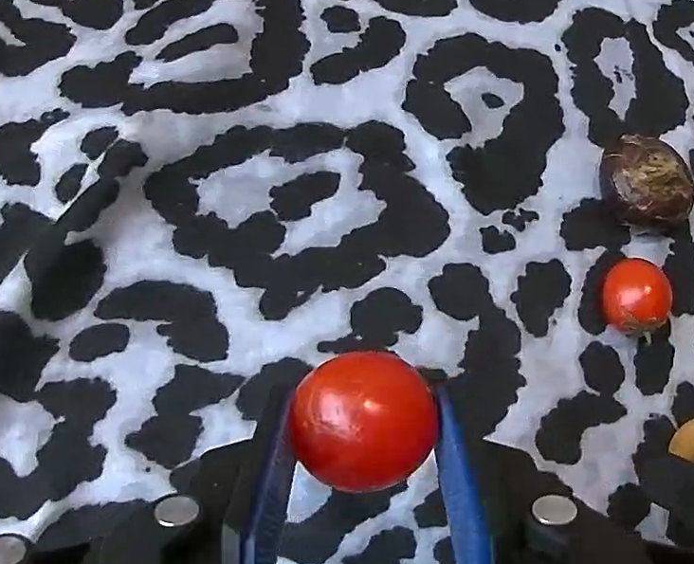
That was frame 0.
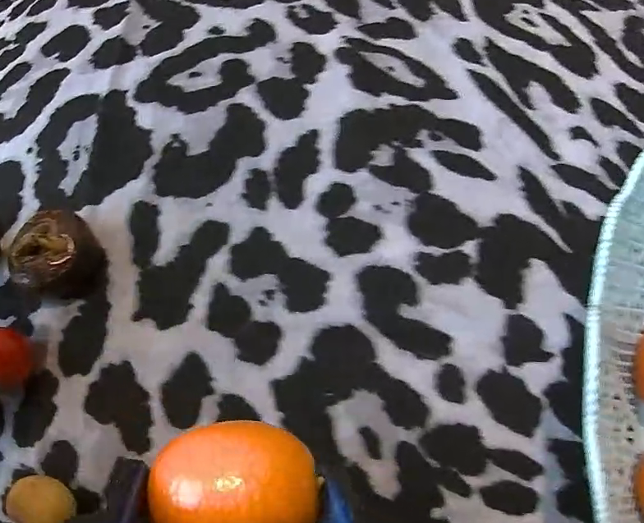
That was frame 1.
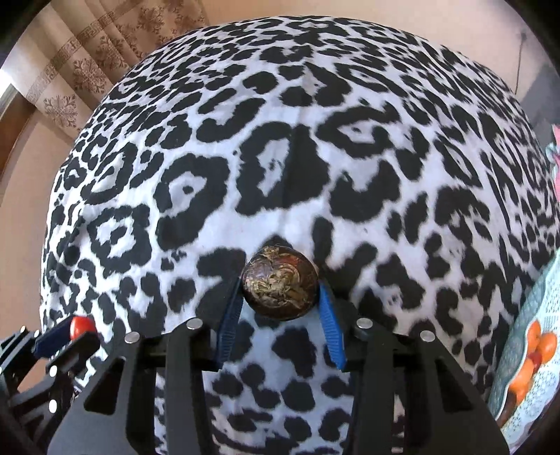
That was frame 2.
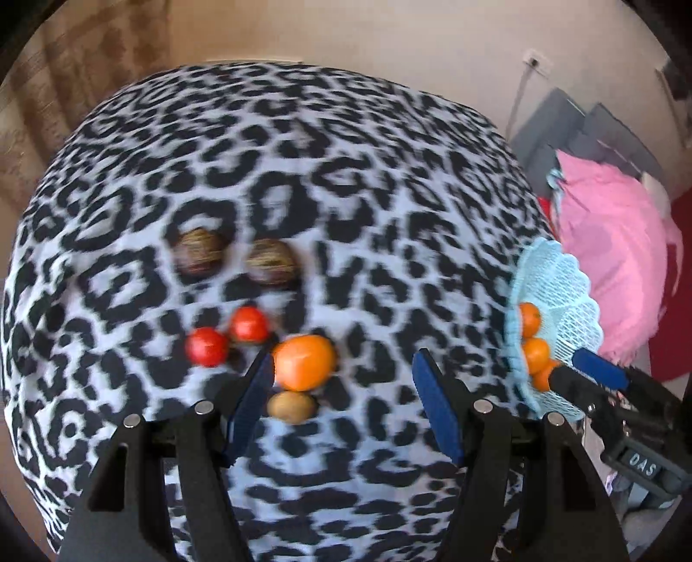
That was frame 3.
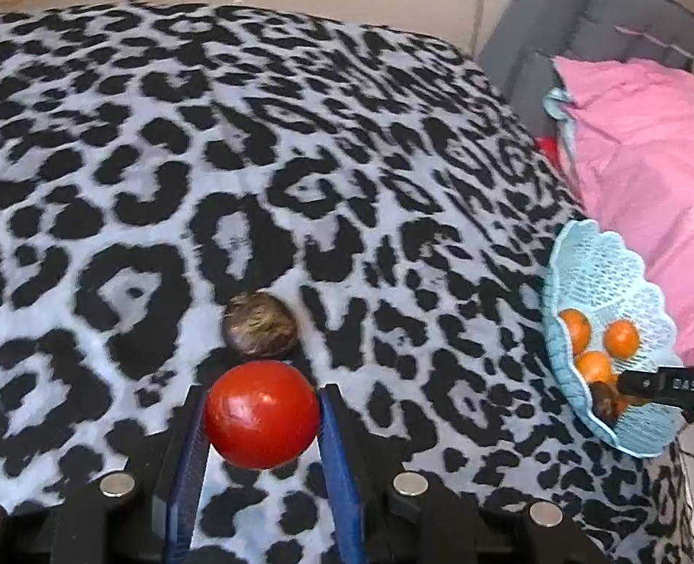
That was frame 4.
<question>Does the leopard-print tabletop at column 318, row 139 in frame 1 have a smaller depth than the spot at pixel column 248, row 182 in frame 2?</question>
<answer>no</answer>
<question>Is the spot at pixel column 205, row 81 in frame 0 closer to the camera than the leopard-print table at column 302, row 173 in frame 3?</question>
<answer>yes</answer>
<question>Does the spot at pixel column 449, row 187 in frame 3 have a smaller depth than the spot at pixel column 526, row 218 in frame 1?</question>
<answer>no</answer>
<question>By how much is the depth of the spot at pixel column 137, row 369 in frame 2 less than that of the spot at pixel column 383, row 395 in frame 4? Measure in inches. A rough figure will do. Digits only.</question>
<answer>9</answer>
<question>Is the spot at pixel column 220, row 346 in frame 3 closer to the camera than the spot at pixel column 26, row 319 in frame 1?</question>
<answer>yes</answer>
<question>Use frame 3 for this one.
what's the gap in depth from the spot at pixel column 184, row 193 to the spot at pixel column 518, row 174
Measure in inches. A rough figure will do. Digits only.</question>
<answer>6</answer>
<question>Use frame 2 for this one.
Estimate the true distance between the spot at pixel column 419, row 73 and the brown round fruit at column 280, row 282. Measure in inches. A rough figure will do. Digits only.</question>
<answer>11</answer>
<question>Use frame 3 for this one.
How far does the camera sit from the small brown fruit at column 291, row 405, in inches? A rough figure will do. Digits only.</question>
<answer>6</answer>
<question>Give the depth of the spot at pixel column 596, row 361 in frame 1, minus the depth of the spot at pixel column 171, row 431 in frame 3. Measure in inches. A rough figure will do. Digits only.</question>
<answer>2</answer>
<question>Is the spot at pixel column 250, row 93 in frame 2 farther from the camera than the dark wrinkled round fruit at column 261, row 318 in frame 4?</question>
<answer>no</answer>
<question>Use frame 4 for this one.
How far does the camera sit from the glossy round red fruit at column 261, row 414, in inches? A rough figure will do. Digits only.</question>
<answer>4</answer>
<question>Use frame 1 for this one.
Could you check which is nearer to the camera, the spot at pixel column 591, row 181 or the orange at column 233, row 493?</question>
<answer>orange at column 233, row 493</answer>
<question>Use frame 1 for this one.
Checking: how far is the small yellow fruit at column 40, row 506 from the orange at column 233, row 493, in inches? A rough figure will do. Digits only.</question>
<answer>4</answer>
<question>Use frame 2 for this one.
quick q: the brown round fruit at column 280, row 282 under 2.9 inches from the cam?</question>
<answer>no</answer>
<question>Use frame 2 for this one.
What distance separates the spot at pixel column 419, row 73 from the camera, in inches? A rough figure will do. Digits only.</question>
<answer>6</answer>
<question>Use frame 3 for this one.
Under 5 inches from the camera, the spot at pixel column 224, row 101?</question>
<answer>no</answer>
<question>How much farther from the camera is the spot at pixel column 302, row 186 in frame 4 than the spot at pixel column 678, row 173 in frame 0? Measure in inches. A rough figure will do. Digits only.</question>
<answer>5</answer>
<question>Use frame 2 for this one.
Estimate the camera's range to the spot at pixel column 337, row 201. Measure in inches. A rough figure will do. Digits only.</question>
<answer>5</answer>
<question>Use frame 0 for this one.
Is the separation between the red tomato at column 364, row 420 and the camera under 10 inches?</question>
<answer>yes</answer>
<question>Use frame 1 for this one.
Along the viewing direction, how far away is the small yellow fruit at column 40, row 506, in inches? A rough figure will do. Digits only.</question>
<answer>6</answer>
